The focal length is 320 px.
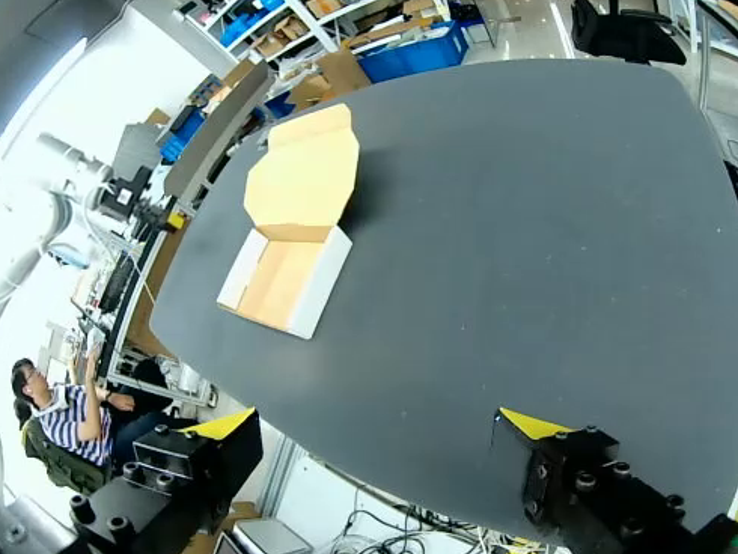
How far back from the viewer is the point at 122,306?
1145mm

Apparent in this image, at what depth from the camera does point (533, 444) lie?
2.83 inches

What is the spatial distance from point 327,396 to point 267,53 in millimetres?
3630

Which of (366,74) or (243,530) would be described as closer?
(243,530)

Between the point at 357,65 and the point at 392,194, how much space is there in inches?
95.53

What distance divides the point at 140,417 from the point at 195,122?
204.3cm

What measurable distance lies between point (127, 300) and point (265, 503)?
44.04 inches

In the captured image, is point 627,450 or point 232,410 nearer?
point 627,450

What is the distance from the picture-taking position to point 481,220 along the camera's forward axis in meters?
0.332

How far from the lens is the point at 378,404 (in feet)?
0.972

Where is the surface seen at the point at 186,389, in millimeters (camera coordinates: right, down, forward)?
(-1042, 605, 1493)

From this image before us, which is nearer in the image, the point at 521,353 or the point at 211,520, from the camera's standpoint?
the point at 211,520

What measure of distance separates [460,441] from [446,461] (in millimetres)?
22

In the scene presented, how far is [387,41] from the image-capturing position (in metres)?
2.017

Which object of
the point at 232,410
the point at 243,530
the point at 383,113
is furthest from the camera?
the point at 232,410

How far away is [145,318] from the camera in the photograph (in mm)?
1359

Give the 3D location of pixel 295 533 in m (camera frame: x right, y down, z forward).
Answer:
(-0.292, 0.962, 0.887)

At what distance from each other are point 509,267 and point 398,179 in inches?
8.44

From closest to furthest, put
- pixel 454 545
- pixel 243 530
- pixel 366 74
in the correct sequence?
pixel 454 545, pixel 243 530, pixel 366 74

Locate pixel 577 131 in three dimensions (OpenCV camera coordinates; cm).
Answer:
(26.6, -19.7, 31.5)

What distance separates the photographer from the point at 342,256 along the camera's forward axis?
40.7 centimetres

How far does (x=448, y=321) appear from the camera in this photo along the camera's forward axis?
300mm

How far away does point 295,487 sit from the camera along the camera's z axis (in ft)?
3.296
